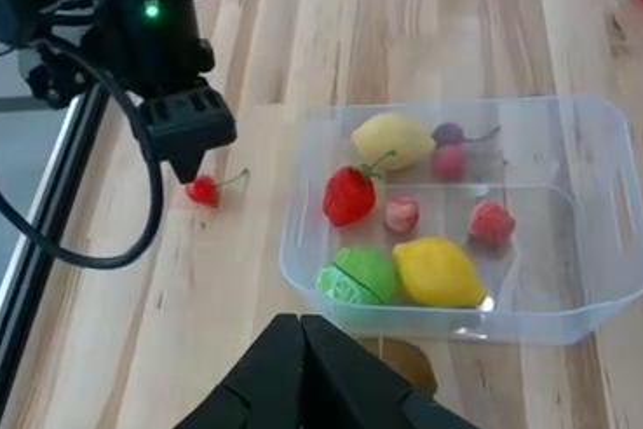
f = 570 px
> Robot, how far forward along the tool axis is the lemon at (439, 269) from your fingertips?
23.4cm.
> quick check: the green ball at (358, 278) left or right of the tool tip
Right.
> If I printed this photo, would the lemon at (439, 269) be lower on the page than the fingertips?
No.
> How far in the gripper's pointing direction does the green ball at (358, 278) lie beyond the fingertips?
24.3cm.
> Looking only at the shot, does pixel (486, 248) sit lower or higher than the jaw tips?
Higher.
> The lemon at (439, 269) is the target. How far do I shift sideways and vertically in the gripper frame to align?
Right: 10.4cm, down: 8.0cm.
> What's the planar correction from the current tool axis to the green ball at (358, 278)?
Right: 5.5cm, down: 9.0cm.
